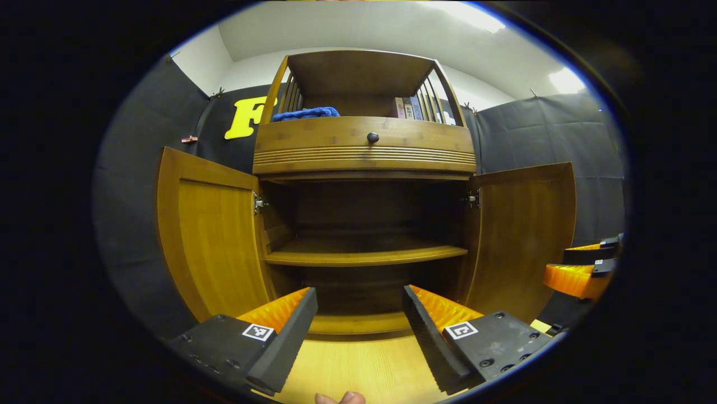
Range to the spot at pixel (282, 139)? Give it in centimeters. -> 38.0 cm from the camera.
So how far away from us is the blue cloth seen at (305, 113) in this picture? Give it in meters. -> It's roughly 0.433 m from the lens.
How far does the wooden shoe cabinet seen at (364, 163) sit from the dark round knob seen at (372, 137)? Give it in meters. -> ~0.070 m
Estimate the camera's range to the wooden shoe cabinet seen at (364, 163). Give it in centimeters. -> Approximately 38.9 cm.
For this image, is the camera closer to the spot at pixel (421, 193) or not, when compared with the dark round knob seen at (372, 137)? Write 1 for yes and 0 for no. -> 0
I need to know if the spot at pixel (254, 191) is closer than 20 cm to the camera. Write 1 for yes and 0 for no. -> 0
